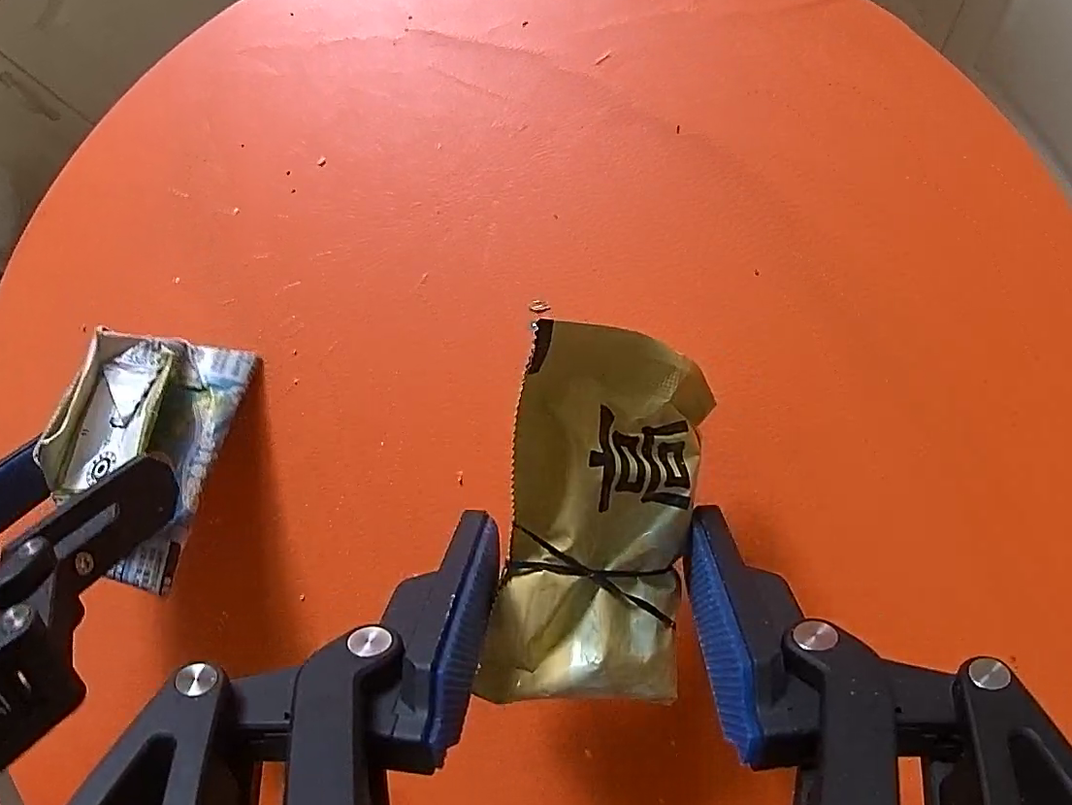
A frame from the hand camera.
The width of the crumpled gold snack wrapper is 33 millimeters.
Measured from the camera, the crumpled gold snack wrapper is 108 millimeters away.
